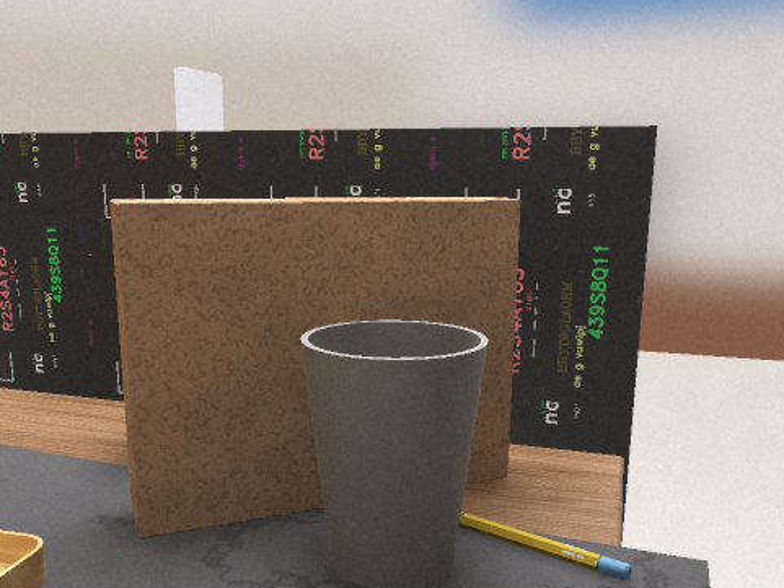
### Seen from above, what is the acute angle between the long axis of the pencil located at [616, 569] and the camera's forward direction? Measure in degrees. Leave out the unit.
54

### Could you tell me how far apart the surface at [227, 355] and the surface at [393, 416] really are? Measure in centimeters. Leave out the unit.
10.8

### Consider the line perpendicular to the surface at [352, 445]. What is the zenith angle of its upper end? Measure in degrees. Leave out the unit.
83

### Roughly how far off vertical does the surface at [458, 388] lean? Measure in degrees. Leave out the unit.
7

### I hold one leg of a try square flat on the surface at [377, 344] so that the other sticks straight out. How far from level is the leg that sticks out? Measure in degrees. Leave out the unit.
7

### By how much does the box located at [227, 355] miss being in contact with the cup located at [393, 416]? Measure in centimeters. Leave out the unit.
2.3

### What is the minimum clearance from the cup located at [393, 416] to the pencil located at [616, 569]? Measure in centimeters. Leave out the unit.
1.6

